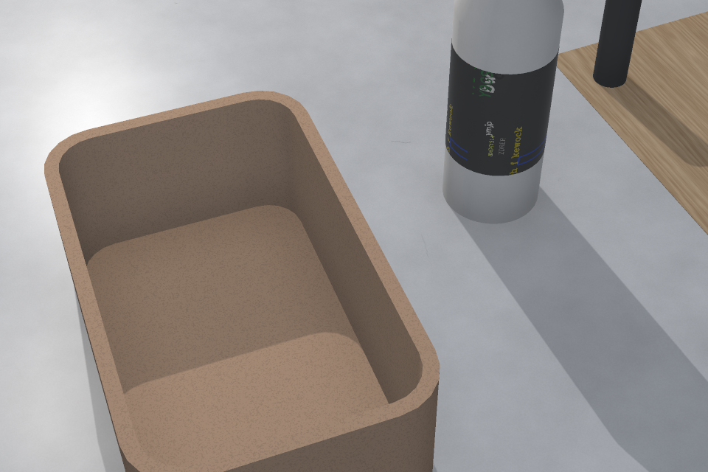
From this vantage point, how far off is the point at <125, 273>? [centimetres] Use a full sentence.
The distance from the camera to the point at <125, 273> comes out to 69.2 centimeters.
So how far is the point at <162, 325> from the bin @ <240, 296>? [centimetres] Use a full sentence.
The distance separating the point at <162, 325> and the bin @ <240, 296> is roughly 4.7 centimeters.
Of the point at <247, 463> and the point at <169, 123>, which sits deeper in the scene? Use a full sentence.
Comparing the point at <169, 123> and the point at <247, 463>, the more distant object is the point at <169, 123>.
Which one is closer to the lens, the point at <380, 316> or the point at <261, 181>, in this image? Use a full sentence.
Depth-wise, of the point at <380, 316> and the point at <261, 181>, the nearer is the point at <380, 316>.
what depth is the point at <279, 338> at
[centimetres] Use a full sentence.
Along the camera's viewing axis, the point at <279, 338> is 65.7 centimeters out.
I'd like the distance from the camera to the bin @ <240, 296>. [centimetres] Use a full sentence.
The depth of the bin @ <240, 296> is 67.9 centimeters.
